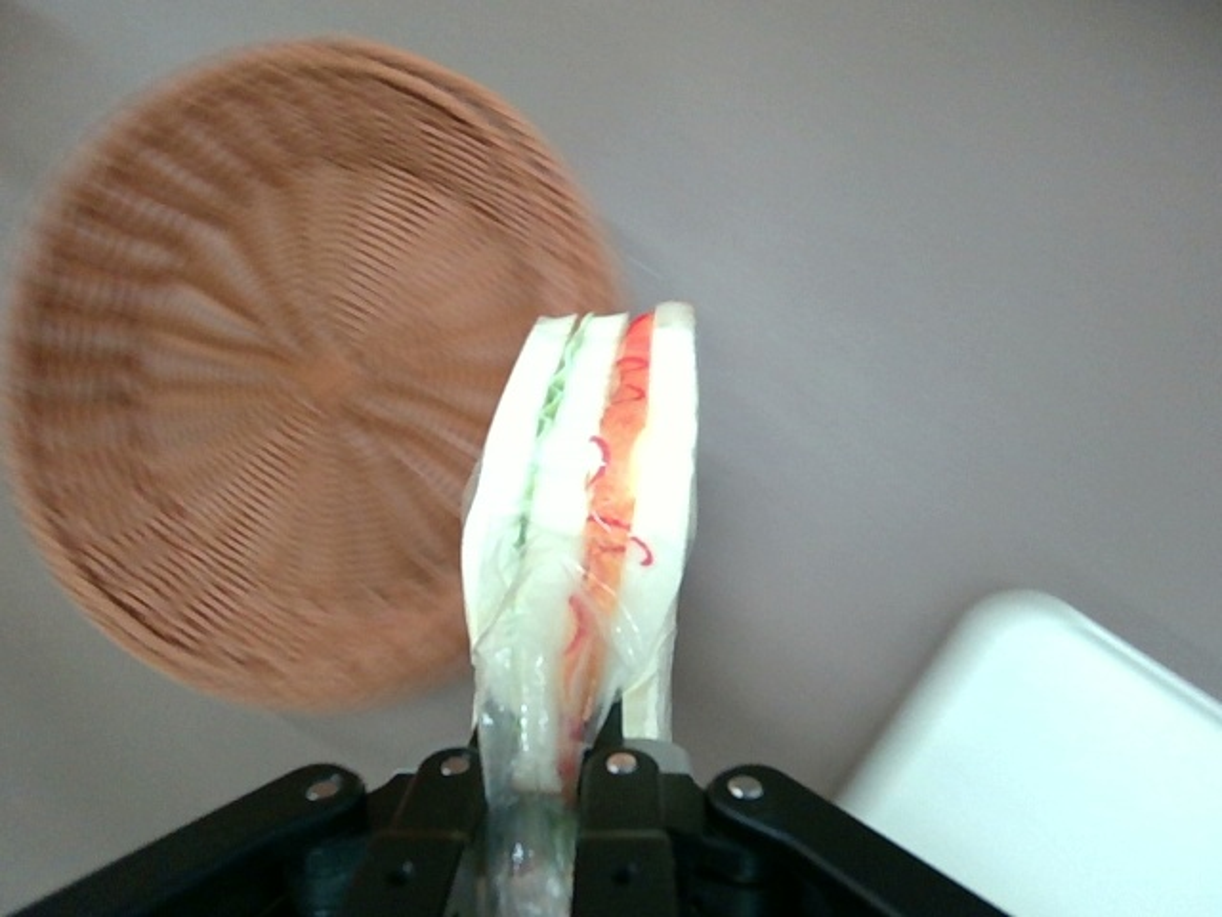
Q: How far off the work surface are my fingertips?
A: 19.7 centimeters
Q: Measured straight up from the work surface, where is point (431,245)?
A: 1.6 centimeters
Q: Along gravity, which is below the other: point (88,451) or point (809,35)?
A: Point (809,35)
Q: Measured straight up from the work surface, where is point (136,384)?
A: 1.6 centimeters
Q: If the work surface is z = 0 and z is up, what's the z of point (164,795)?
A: 0.0 centimeters
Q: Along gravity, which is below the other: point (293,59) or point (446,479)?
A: Point (446,479)
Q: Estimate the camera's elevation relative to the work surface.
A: 35.9 centimeters
